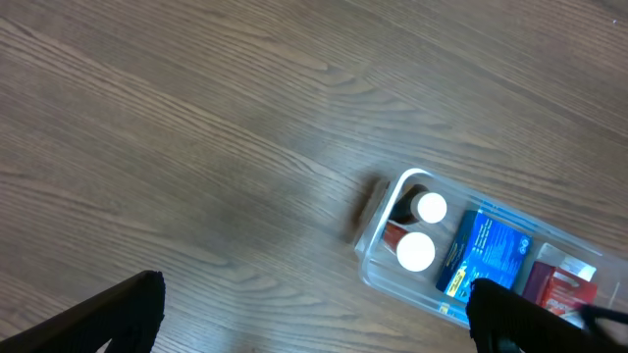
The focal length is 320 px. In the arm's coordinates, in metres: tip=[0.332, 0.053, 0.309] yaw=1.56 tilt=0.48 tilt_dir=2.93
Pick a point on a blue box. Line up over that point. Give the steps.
Blue box: at (489, 249)
Where the gripper would land: (289, 206)
Gap right in the image ~ 0.248 m
Gap up in the image ~ -0.051 m
Image right, in the arm's axes = (cos(yaw), sin(yaw)) = (cos(1.56), sin(1.56)) = (0.011, 1.000)
Image up, in the arm's axes = (-sin(yaw), cos(yaw)) = (-1.000, 0.011)
Move = gap right * image right + gap up * image up = 0.248 * (0.011, 1.000) + (-0.051) * (-1.000, 0.011) = (0.054, 0.247) m
Target = tip + move = (0.332, 0.053) + (0.054, 0.247) = (0.386, 0.300) m
Distance to move = sqrt(0.054**2 + 0.247**2) = 0.253 m
Lined up already (within 0.02 m)? 0.253 >= 0.02, so no
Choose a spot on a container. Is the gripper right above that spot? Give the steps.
Container: at (410, 285)
Where the gripper would land: (289, 206)
Gap right in the image ~ 0.160 m
Gap up in the image ~ -0.104 m
Image right, in the arm's axes = (cos(yaw), sin(yaw)) = (cos(1.56), sin(1.56)) = (0.011, 1.000)
Image up, in the arm's axes = (-sin(yaw), cos(yaw)) = (-1.000, 0.011)
Move = gap right * image right + gap up * image up = 0.160 * (0.011, 1.000) + (-0.104) * (-1.000, 0.011) = (0.106, 0.159) m
Target = tip + move = (0.332, 0.053) + (0.106, 0.159) = (0.438, 0.212) m
Distance to move = sqrt(0.106**2 + 0.159**2) = 0.191 m
Lined up (within 0.02 m)? 0.191 >= 0.02, so no
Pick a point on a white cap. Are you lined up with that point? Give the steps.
White cap: at (415, 246)
Where the gripper would land: (289, 206)
Gap right in the image ~ 0.108 m
Gap up in the image ~ -0.024 m
Image right, in the arm's axes = (cos(yaw), sin(yaw)) = (cos(1.56), sin(1.56)) = (0.011, 1.000)
Image up, in the arm's axes = (-sin(yaw), cos(yaw)) = (-1.000, 0.011)
Move = gap right * image right + gap up * image up = 0.108 * (0.011, 1.000) + (-0.024) * (-1.000, 0.011) = (0.025, 0.108) m
Target = tip + move = (0.332, 0.053) + (0.025, 0.108) = (0.357, 0.161) m
Distance to move = sqrt(0.025**2 + 0.108**2) = 0.111 m
Lined up (within 0.02 m)? 0.111 >= 0.02, so no
